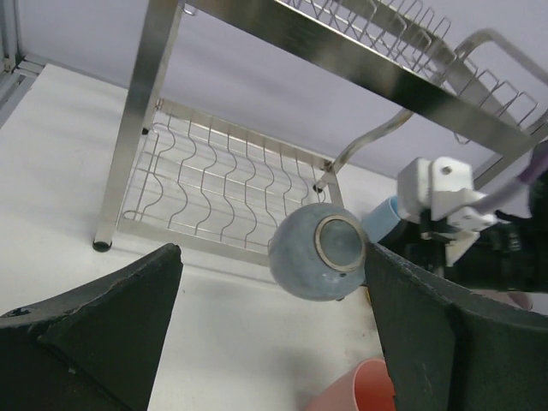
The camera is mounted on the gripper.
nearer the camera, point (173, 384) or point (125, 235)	Point (173, 384)
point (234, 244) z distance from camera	55.6cm
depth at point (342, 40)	26.9cm
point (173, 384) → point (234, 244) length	22.9cm
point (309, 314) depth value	53.4cm
